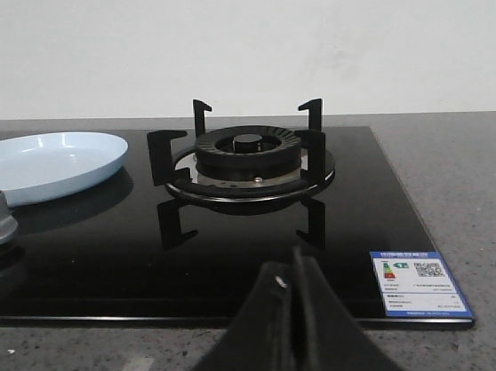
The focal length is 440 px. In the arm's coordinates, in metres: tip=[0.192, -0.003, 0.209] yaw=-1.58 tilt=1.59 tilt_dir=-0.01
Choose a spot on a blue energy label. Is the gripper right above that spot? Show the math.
Blue energy label: pixel (420, 285)
Spot straight below the gripper: below the picture
Offset right in the picture ≈ 0.076 m
Offset up in the picture ≈ 0.132 m
Picture right, in the arm's axes = (cos(yaw), sin(yaw)) = (cos(-1.58), sin(-1.58)) = (-0.009, -1.000)
Picture up, in the arm's axes = (-sin(yaw), cos(yaw)) = (1.000, -0.009)
Move = offset right * picture right + offset up * picture up = 0.076 * (-0.009, -1.000) + 0.132 * (1.000, -0.009) = (0.131, -0.077) m
Goal = tip + move = (0.192, -0.003) + (0.131, -0.077) = (0.323, -0.080) m
Length of the move = sqrt(0.131^2 + (-0.077)^2) = 0.152 m
Lined up (within 0.02 m)? 0.152 >= 0.02, so no
